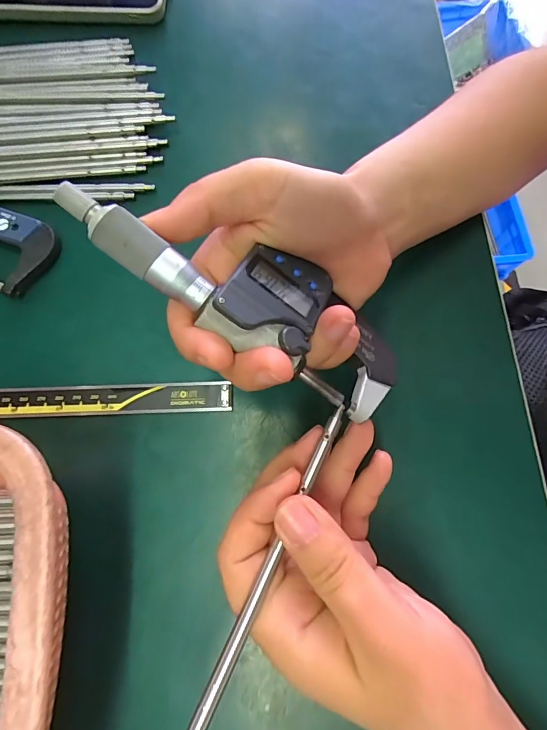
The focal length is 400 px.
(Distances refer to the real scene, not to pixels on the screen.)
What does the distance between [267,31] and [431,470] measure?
13.25 inches

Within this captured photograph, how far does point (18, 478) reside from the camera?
160 millimetres

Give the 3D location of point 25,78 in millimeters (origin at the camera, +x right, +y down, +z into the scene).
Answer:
(-179, -208, 269)

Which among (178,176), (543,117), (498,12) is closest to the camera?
(543,117)

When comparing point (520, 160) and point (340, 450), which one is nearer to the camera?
point (340, 450)

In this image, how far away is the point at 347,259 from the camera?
0.181 m

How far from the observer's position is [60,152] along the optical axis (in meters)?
0.259

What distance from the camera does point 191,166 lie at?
0.901ft

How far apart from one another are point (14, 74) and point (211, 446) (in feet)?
0.977

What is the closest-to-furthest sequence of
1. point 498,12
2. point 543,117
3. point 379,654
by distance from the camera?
1. point 379,654
2. point 543,117
3. point 498,12

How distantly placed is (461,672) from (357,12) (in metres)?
0.401

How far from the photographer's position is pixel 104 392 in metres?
0.233

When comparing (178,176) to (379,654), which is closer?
(379,654)

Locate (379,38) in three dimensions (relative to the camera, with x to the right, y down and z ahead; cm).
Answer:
(8.3, -25.5, 28.2)

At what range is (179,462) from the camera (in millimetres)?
233

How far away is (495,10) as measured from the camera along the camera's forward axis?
0.792 metres

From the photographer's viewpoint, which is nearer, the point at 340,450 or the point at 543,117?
the point at 340,450

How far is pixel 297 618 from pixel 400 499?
10.3 centimetres

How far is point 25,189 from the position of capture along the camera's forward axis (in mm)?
258

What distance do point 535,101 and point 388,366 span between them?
0.179 meters

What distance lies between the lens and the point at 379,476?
19.2cm

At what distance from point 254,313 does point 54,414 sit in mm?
147

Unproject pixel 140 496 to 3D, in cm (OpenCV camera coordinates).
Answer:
(-7.2, 6.9, 22.9)
